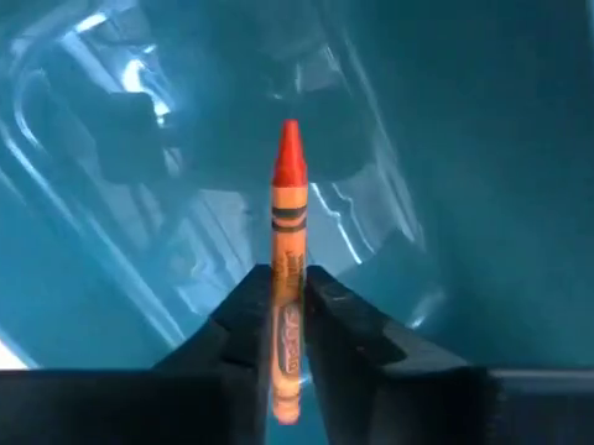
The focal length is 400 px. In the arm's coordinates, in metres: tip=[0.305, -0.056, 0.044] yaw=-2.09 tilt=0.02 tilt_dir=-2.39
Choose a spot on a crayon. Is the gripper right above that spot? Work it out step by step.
Crayon: at (290, 179)
Where the gripper would land: (294, 290)
Gap right in the picture: about -0.003 m
Gap up in the picture: about 0.033 m
Picture right, in the arm's axes = (cos(yaw), sin(yaw)) = (cos(-2.09), sin(-2.09)) = (-0.496, -0.868)
Picture up, in the arm's axes = (-sin(yaw), cos(yaw)) = (0.868, -0.496)
Move = gap right * picture right + gap up * picture up = -0.003 * (-0.496, -0.868) + 0.033 * (0.868, -0.496) = (0.030, -0.014) m
Goal = tip + move = (0.305, -0.056) + (0.030, -0.014) = (0.335, -0.070) m
Distance to move = sqrt(0.030^2 + (-0.014)^2) = 0.033 m
Lined up (within 0.02 m)? 0.033 >= 0.02, so no
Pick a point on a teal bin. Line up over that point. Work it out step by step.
Teal bin: at (73, 121)
Where the gripper would land: (294, 290)
Gap right in the picture: about -0.070 m
Gap up in the picture: about 0.040 m
Picture right, in the arm's axes = (cos(yaw), sin(yaw)) = (cos(-2.09), sin(-2.09)) = (-0.496, -0.868)
Picture up, in the arm's axes = (-sin(yaw), cos(yaw)) = (0.868, -0.496)
Move = gap right * picture right + gap up * picture up = -0.070 * (-0.496, -0.868) + 0.040 * (0.868, -0.496) = (0.069, 0.041) m
Goal = tip + move = (0.305, -0.056) + (0.069, 0.041) = (0.374, -0.015) m
Distance to move = sqrt(0.069^2 + 0.041^2) = 0.080 m
Already lined up (within 0.02 m)? 0.080 >= 0.02, so no
